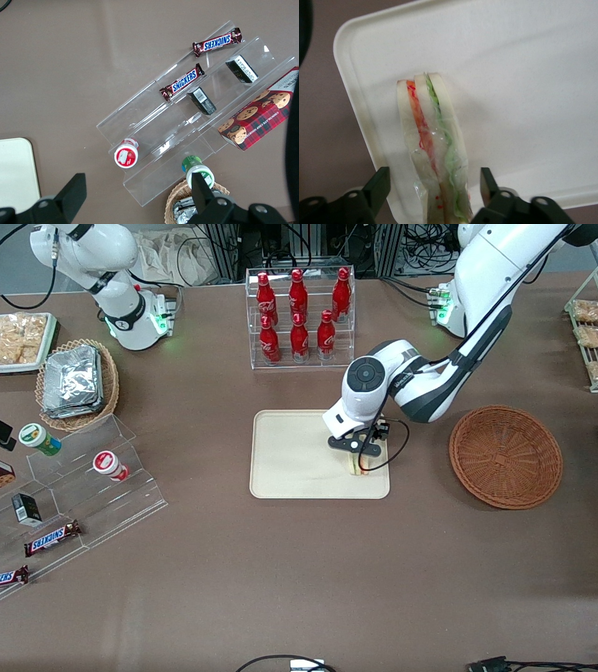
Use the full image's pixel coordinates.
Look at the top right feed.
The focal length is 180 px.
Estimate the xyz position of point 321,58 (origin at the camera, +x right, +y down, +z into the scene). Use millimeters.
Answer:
(-144, -63, 202)

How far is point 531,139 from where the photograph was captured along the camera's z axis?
21.4 centimetres

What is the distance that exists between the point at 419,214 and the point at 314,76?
217mm

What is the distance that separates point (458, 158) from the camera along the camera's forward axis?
0.15 metres

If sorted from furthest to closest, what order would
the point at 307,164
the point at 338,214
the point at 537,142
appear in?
the point at 307,164
the point at 537,142
the point at 338,214

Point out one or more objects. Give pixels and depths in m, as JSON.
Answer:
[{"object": "upright sandwich", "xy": [432, 150], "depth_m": 0.148}]

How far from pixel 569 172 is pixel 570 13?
18.0 centimetres

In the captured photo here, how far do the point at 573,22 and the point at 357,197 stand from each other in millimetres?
241

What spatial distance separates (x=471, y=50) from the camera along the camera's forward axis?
0.630 feet

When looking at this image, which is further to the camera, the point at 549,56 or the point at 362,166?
the point at 362,166

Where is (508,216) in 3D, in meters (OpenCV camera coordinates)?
(0.029, 0.051, 0.090)

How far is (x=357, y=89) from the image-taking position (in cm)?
20.5

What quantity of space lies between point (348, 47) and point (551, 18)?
214mm

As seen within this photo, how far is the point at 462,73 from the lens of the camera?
198 millimetres

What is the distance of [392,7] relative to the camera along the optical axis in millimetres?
187

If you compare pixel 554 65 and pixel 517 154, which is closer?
pixel 554 65

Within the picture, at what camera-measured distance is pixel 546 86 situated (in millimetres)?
198

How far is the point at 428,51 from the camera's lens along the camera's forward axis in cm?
19.4
